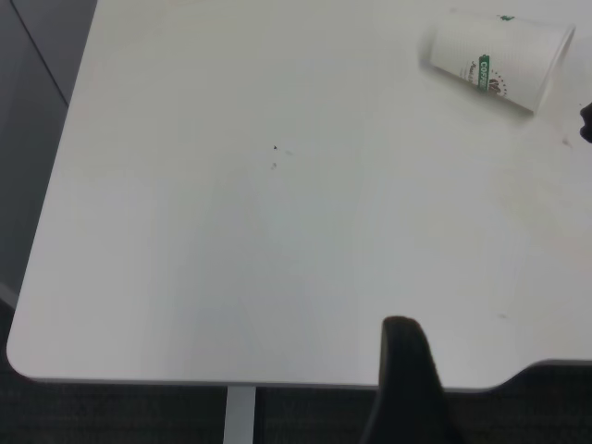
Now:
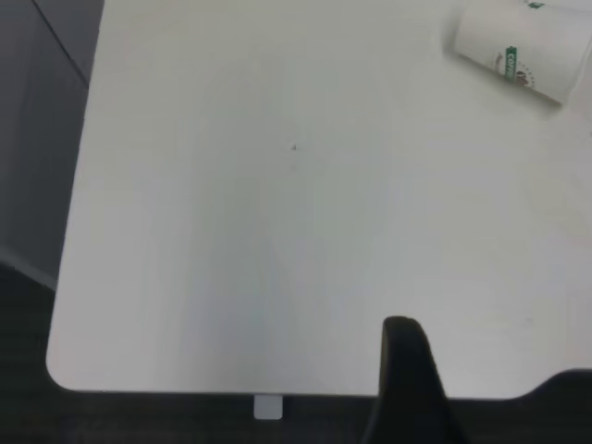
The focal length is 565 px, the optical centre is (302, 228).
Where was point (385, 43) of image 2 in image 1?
[365, 55]
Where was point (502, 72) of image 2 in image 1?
[476, 82]
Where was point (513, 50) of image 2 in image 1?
[486, 58]
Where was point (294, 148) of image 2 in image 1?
[277, 147]
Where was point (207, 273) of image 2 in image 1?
[187, 263]
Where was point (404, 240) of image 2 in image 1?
[384, 235]
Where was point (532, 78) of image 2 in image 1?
[504, 85]
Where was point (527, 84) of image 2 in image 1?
[500, 92]
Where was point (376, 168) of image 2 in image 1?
[356, 168]
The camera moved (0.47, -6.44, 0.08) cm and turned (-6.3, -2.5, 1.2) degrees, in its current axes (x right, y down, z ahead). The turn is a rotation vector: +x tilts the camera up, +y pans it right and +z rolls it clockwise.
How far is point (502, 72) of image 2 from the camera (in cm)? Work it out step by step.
In image 1: (476, 82)
Lens distortion: small
Without the rotation = (476, 82) rotated by (6.3, 2.5, -1.2) degrees = (506, 7)
Disparity in y = 7 - 72 = -65 px
Pixels from centre = 7 - 228 = -221 px
Depth = (focal length × move down - pixels from centre × move ahead) / disparity = (565 × (-6.44) - (-221) × 0.08) / (-65) = (-3638.6 - (-17.68)) / (-65) = -3620.92 / (-65) = 55.7 cm
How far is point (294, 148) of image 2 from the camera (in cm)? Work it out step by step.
In image 1: (277, 147)
Lens distortion: small
Without the rotation = (277, 147) rotated by (6.3, 2.5, -1.2) degrees = (299, 83)
Disparity in y = 83 - 148 = -65 px
Pixels from centre = 83 - 228 = -145 px
Depth = (focal length × move down - pixels from centre × move ahead) / disparity = (565 × (-6.44) - (-145) × 0.08) / (-65) = (-3638.6 - (-11.6)) / (-65) = -3627 / (-65) = 55.8 cm
